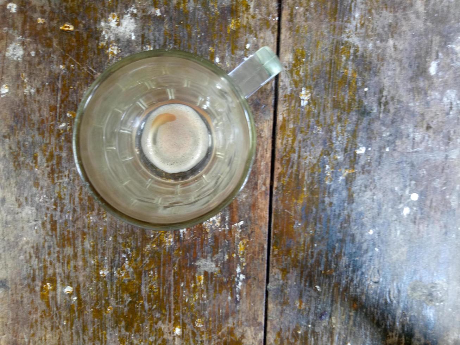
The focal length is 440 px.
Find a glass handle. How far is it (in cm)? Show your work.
Position in the image: (256, 70)
Opposite edges: (238, 85), (276, 54)
Size in the image = √((276 − 238)² + (85 − 54)²) = 49 px
Real size ≈ 2.5 cm
Distance from the camera = focal length × real size ÷ size in the image = 440 × 2.5 ÷ 49 = 22.4 cm
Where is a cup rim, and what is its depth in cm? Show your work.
Position in the image: (88, 99)
Opposite edges: (85, 92), (241, 188)
Size in the image = √((241 − 85)² + (188 − 92)²) = 183 px
Real size ≈ 8.4 cm
Distance from the camera = focal length × real size ÷ size in the image = 440 × 8.4 ÷ 183 = 20.2 cm
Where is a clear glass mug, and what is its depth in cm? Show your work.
Position in the image: (126, 130)
Opposite edges: (89, 188), (278, 61)
Size in the image = √((278 − 89)² + (188 − 61)²) = 228 px
Real size ≈ 11.3 cm
Distance from the camera = focal length × real size ÷ size in the image = 440 × 11.3 ÷ 228 = 21.8 cm
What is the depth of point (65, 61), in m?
0.24
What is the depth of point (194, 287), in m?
0.25
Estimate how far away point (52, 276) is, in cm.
24.7
